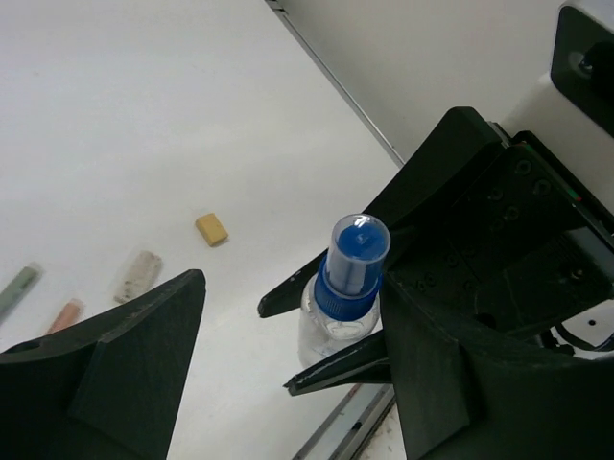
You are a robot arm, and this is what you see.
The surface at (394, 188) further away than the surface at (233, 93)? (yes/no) No.
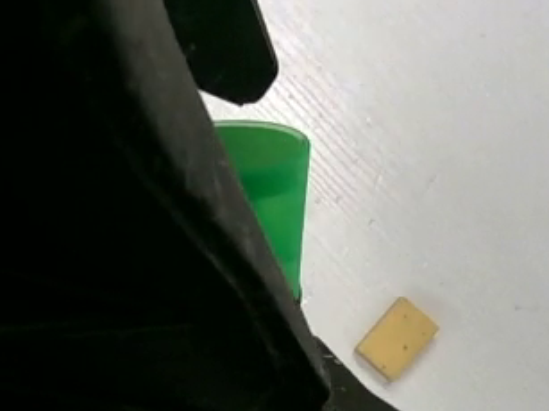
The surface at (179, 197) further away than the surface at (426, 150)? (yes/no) No.
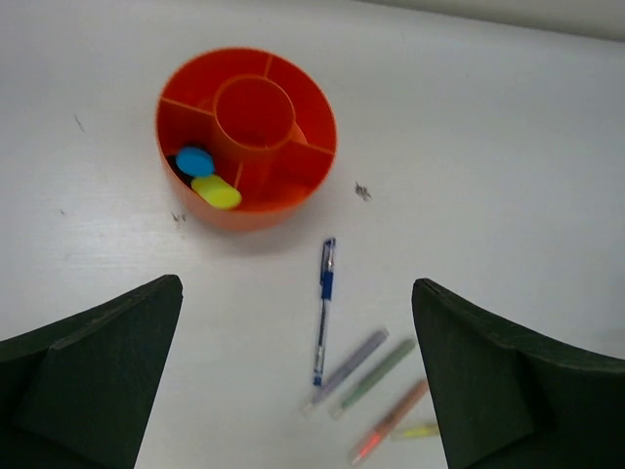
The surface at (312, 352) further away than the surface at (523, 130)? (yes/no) No.
